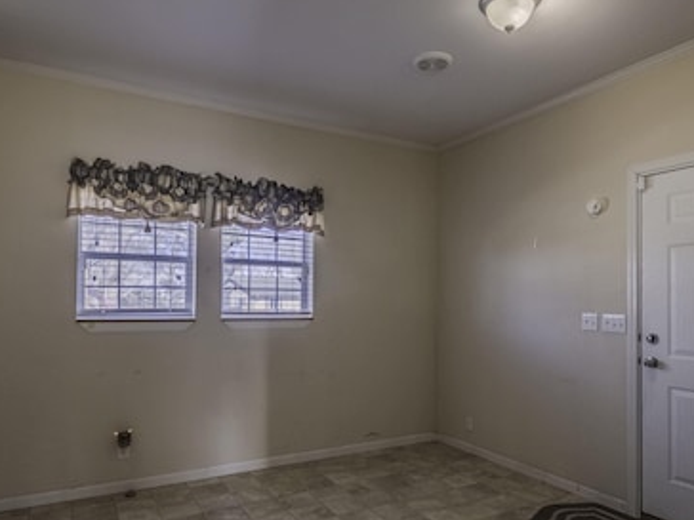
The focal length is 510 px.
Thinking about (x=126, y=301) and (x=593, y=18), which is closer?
(x=593, y=18)

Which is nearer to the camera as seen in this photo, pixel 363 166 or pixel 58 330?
pixel 58 330

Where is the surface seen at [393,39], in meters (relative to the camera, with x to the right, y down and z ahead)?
(0.28, -1.27, 3.02)

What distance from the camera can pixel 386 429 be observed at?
4576 mm

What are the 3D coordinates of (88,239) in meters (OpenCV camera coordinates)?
(-1.78, -0.13, 3.62)

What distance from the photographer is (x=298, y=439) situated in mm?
4167

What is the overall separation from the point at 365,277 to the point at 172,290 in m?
1.65

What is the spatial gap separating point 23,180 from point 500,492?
12.7 ft

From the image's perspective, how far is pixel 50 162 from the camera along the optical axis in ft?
11.6

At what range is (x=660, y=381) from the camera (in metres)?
2.98

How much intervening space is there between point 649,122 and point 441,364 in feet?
8.85

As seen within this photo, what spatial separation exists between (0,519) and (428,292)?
144 inches

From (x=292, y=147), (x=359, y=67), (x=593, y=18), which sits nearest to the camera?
(x=593, y=18)

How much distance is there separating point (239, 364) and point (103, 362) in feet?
3.11

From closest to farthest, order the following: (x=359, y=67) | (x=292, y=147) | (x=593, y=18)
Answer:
(x=593, y=18)
(x=359, y=67)
(x=292, y=147)

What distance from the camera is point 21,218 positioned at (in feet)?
11.2

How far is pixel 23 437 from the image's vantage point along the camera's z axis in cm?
331

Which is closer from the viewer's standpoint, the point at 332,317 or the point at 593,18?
the point at 593,18

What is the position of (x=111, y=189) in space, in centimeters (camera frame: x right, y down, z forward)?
(-160, -46, 359)

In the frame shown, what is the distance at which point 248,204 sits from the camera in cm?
403

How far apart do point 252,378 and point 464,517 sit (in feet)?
6.23

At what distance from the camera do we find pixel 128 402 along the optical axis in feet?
11.8

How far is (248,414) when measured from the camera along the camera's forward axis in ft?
13.1
